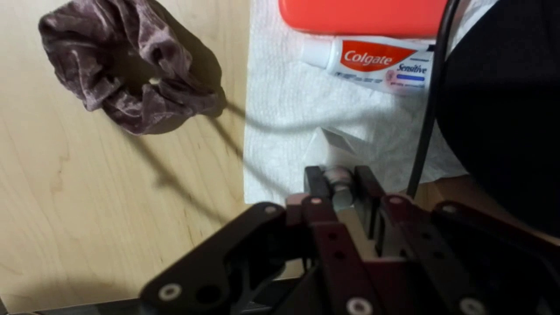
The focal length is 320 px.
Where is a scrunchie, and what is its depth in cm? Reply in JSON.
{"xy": [131, 66], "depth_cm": 22.6}
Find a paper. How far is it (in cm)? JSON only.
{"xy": [271, 144], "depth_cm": 24.4}
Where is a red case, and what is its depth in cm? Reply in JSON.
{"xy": [363, 17], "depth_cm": 20.1}
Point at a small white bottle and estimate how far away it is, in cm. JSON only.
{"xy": [330, 151], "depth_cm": 17.4}
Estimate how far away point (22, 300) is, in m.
0.286
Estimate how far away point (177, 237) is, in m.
0.270
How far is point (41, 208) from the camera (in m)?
0.258
